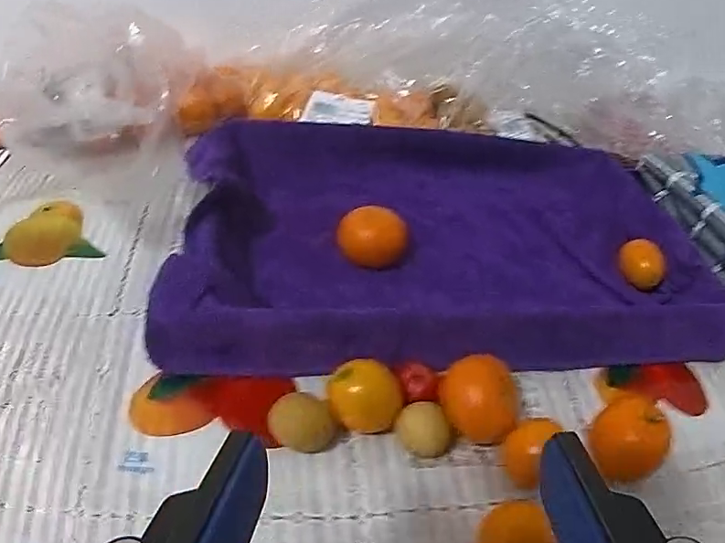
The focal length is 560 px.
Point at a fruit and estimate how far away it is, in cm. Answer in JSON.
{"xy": [475, 392], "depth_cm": 24.6}
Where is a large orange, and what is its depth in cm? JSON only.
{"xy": [628, 438], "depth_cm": 24.1}
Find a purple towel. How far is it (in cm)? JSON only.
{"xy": [506, 269], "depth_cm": 36.3}
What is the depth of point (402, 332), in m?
0.27
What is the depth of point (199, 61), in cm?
44.7
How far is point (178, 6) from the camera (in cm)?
45.8
